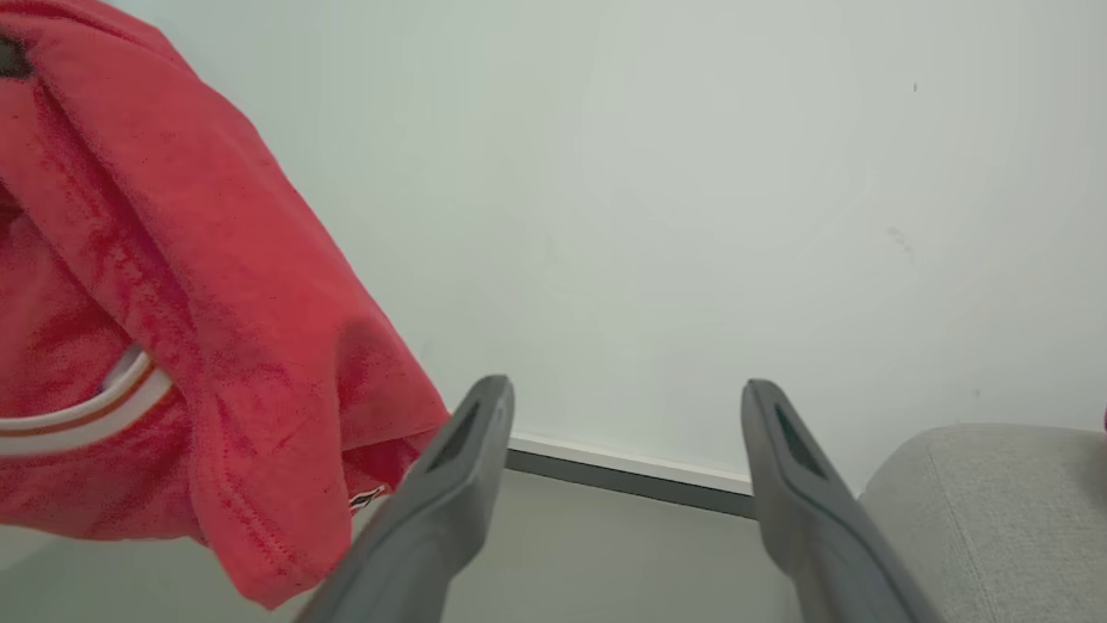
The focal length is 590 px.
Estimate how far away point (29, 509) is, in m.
0.18
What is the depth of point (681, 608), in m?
0.72
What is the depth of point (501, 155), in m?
0.75
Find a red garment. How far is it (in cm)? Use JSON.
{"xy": [173, 240], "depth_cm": 17.3}
